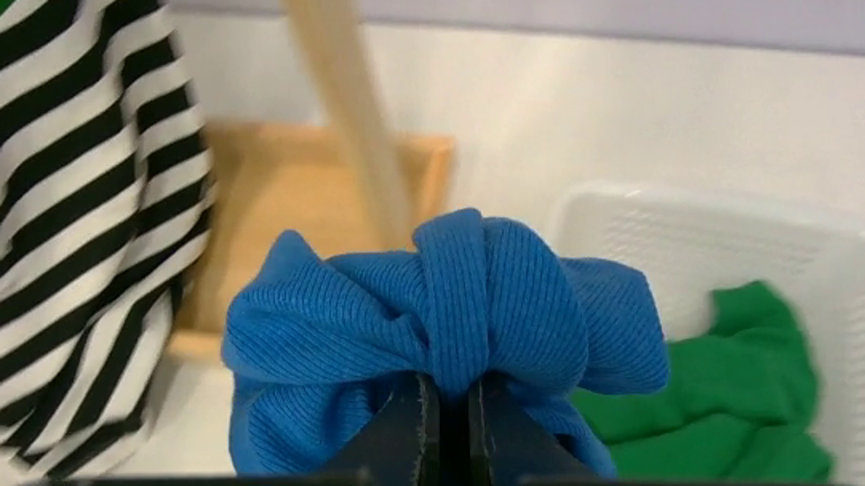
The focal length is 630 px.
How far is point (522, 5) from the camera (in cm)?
66.5
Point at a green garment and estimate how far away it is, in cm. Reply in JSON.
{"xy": [729, 394], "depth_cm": 44.5}
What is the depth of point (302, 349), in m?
0.131
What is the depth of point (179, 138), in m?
0.532
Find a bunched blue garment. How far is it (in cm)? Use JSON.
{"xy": [443, 312], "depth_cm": 12.1}
